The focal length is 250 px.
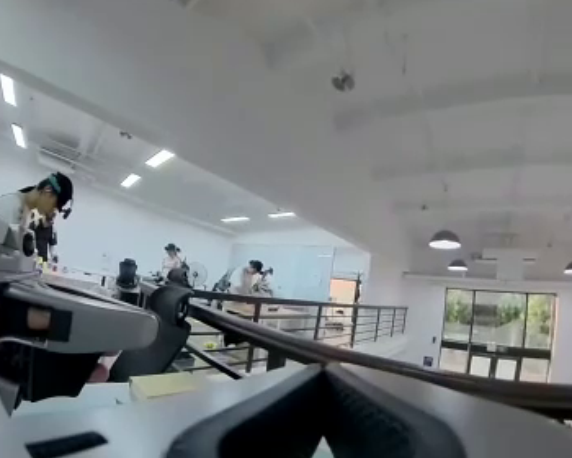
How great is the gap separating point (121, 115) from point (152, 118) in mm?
253

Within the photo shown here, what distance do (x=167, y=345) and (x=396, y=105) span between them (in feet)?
11.41

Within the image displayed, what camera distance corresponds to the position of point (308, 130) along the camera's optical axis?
125.86 inches

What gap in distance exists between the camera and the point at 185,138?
6.964ft

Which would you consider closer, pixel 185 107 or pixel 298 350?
pixel 298 350

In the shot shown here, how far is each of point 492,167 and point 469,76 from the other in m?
1.78

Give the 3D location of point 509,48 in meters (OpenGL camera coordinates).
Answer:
(2.144, 1.908, -1.544)

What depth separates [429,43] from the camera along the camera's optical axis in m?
1.94

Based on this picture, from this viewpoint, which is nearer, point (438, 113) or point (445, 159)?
point (438, 113)

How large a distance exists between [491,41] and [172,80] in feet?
9.99

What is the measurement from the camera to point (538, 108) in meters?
1.91

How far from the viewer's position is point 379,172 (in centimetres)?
434.3

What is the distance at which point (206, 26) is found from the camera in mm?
2011

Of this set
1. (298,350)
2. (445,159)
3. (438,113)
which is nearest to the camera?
(298,350)

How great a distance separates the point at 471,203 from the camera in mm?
4111

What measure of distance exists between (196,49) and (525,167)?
4.72 meters

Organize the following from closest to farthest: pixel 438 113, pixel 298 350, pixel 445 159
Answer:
pixel 298 350 → pixel 438 113 → pixel 445 159

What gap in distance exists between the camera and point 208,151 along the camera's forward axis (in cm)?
229.8

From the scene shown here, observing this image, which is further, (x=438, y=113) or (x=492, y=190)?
(x=492, y=190)

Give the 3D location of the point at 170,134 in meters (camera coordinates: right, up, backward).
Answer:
(-1.010, 0.812, -2.025)

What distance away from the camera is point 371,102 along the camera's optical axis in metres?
2.96

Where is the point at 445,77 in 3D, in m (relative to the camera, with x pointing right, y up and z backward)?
(1.767, 1.801, -2.233)

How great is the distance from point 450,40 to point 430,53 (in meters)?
0.26
